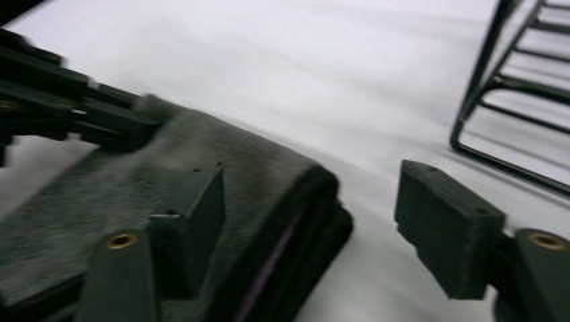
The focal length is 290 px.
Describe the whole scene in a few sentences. A folded dark grey cloth lies on a white surface, with the open black jaws of a gripper in the foreground. Another black gripper reaches in from the upper left and meets the cloth's far edge. Part of a black wire rack is visible at the upper right.
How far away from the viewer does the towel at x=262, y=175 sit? Looks like 10.7 centimeters.
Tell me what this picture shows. It shows two black robot grippers at a folded grey cloth on a white surface, with a black wire rack nearby.
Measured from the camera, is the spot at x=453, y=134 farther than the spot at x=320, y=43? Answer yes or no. No
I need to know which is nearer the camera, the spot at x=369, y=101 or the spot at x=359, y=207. Should be the spot at x=359, y=207.
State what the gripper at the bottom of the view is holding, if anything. Its jaws are open and not gripping anything, though the left one is right up against the folded grey cloth.
